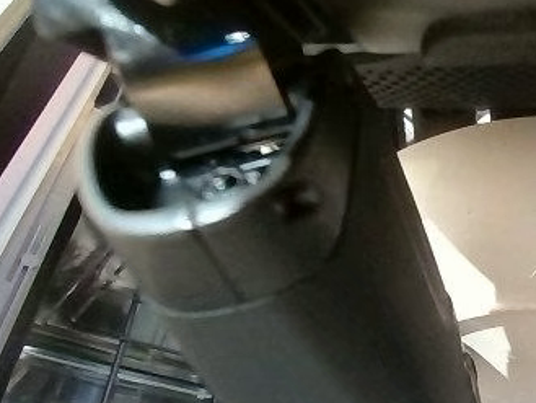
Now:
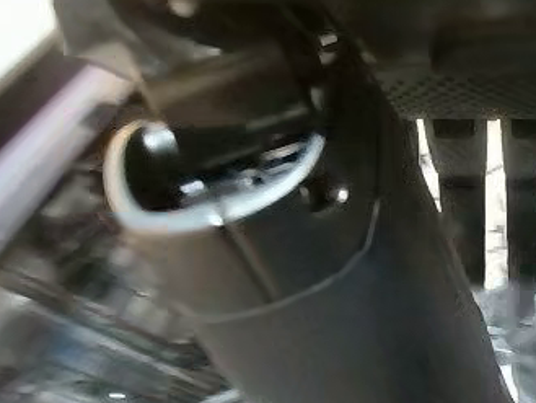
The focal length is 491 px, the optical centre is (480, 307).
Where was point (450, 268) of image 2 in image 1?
on the gripper
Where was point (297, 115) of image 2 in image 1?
on the gripper
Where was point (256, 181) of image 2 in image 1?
moved
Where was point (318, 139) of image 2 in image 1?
moved
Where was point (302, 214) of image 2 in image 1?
on the gripper
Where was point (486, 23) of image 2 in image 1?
on the gripper
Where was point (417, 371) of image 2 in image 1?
on the gripper
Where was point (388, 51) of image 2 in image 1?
on the gripper
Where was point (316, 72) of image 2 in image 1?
on the gripper
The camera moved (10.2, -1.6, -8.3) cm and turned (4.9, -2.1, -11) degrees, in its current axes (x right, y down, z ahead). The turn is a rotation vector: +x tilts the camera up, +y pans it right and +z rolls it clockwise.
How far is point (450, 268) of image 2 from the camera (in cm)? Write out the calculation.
Same point in image 1: it moves with the camera, so can't triangulate
Depth by eye ≈ 7.7 cm
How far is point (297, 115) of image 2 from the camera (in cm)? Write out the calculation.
Same point in image 1: it moves with the camera, so can't triangulate
Depth by eye ≈ 5.0 cm
